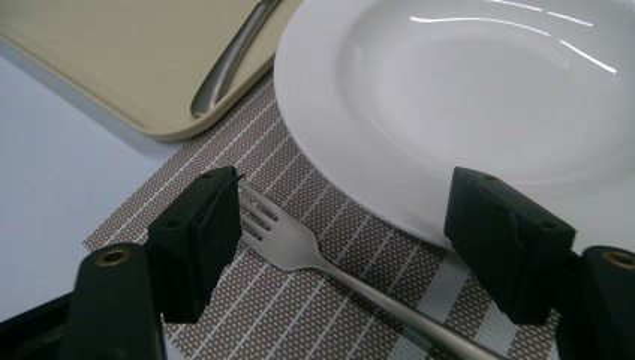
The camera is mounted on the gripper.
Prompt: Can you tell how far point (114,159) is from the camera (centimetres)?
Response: 19.3 centimetres.

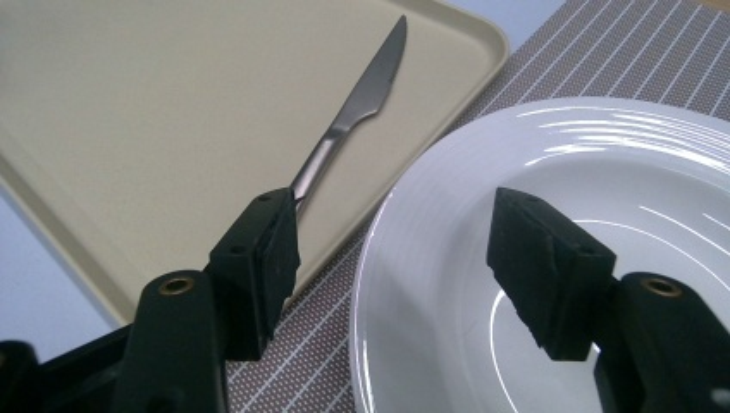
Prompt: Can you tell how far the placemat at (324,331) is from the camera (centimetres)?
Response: 16.2 centimetres.

